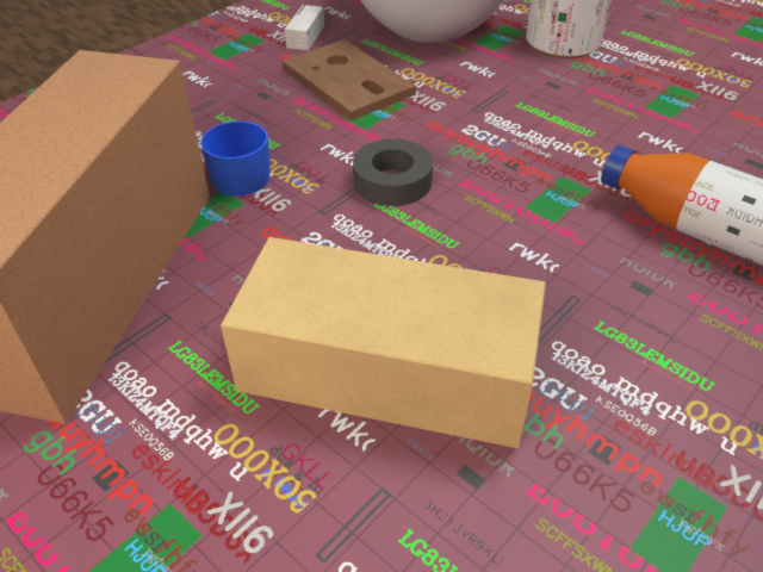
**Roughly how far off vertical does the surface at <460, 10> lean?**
21 degrees

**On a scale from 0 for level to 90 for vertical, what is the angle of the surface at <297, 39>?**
90 degrees

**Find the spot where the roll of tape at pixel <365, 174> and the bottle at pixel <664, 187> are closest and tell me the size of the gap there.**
12.2 centimeters

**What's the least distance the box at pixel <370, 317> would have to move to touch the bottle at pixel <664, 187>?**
14.4 centimeters

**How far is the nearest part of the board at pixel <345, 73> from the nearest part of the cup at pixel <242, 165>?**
9.3 centimeters

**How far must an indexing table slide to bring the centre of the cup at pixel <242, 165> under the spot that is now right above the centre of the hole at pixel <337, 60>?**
18.4 centimeters

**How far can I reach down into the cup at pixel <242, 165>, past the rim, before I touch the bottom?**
3.4 centimeters

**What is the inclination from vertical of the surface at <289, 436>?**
90 degrees

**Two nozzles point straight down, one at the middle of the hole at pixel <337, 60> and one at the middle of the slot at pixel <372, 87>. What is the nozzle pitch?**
6.0 centimeters

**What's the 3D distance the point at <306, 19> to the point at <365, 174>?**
26.2 centimeters

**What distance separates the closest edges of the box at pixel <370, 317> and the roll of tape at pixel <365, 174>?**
11.4 centimeters

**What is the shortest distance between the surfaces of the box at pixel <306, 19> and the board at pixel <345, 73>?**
1.7 centimeters

